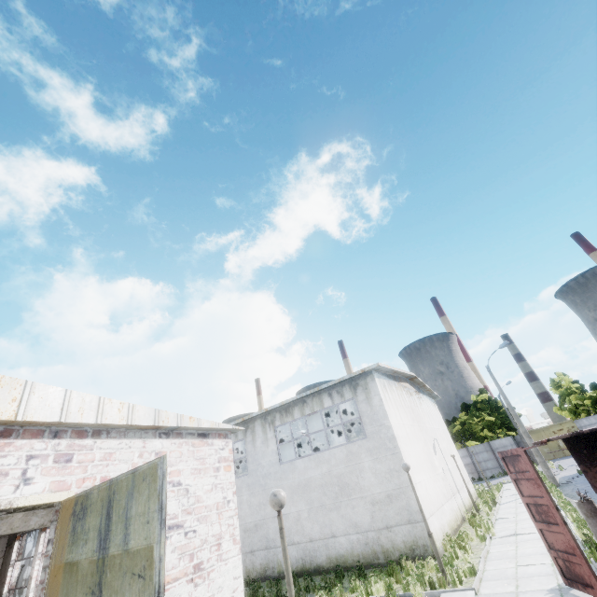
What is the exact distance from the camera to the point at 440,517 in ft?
47.1

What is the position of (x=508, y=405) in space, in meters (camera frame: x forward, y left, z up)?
(23.72, -16.71, -8.49)

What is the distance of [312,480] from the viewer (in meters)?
15.8

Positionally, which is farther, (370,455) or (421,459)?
(421,459)

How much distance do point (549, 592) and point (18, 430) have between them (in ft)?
39.8

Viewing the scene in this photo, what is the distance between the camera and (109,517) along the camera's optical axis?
346cm

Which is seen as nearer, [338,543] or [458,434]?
[338,543]

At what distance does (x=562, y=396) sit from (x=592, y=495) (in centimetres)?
4736

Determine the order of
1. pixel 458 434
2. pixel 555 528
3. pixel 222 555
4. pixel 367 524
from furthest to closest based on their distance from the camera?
pixel 458 434 → pixel 367 524 → pixel 555 528 → pixel 222 555

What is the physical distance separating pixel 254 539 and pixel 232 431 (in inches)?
516

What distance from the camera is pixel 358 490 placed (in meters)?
14.4

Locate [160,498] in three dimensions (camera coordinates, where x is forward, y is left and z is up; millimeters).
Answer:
(3002, 1384, -2012)

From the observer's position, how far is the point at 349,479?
14781 millimetres

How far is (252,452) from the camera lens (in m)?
18.4

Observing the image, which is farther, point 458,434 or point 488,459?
point 458,434

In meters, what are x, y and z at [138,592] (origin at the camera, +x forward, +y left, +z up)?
(2.78, 1.49, -2.74)

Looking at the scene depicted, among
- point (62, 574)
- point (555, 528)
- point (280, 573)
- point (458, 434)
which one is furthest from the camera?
point (458, 434)

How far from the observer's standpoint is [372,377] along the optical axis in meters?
16.0

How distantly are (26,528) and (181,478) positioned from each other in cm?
561

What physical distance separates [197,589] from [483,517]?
1771cm

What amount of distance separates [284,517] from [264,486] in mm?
1970

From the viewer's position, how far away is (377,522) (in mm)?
13484

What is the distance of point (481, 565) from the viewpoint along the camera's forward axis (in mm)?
9906
